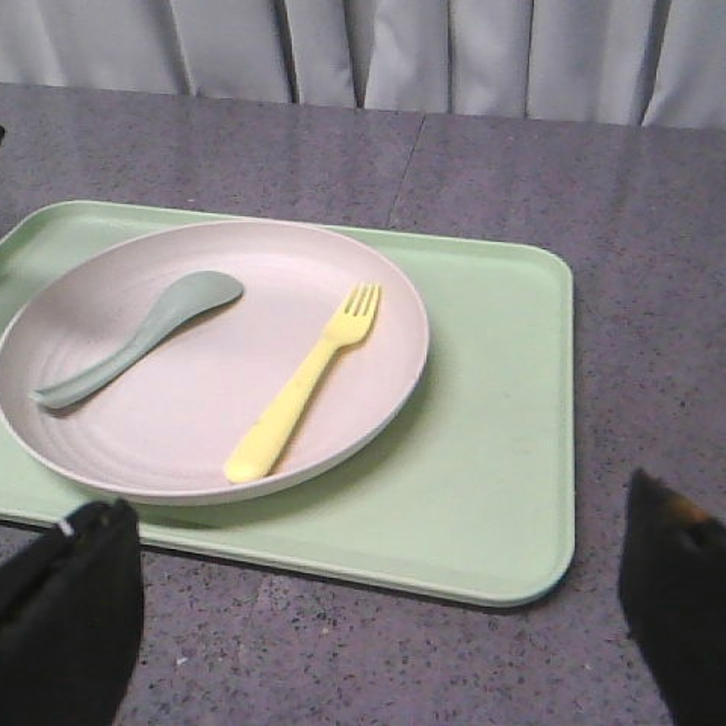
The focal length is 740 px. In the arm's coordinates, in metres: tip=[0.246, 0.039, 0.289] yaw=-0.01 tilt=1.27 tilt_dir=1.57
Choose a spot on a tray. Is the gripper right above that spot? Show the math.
Tray: at (454, 507)
Going straight down, the gripper lands: below the image
Error right in the image ≈ 0.030 m
Error up in the image ≈ 0.149 m
Image right, in the arm's axes = (cos(yaw), sin(yaw)) = (cos(-0.01), sin(-0.01)) = (1.000, -0.010)
Image up, in the arm's axes = (-sin(yaw), cos(yaw)) = (0.010, 1.000)
Move = error right · image right + error up · image up = 0.030 · (1.000, -0.010) + 0.149 · (0.010, 1.000) = (0.031, 0.149) m
Target = tip + move = (0.246, 0.039) + (0.031, 0.149) = (0.277, 0.188) m
Length of the move = √(0.031² + 0.149²) = 0.152 m
Lined up (within 0.02 m)? 0.152 ≥ 0.02, so no
